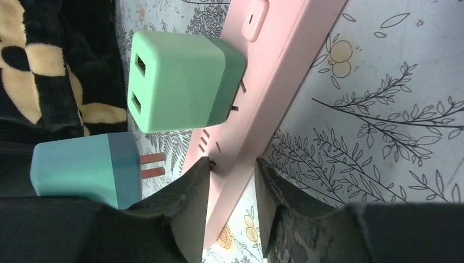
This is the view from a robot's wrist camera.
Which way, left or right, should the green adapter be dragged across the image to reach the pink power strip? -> right
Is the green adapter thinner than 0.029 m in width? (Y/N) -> N.
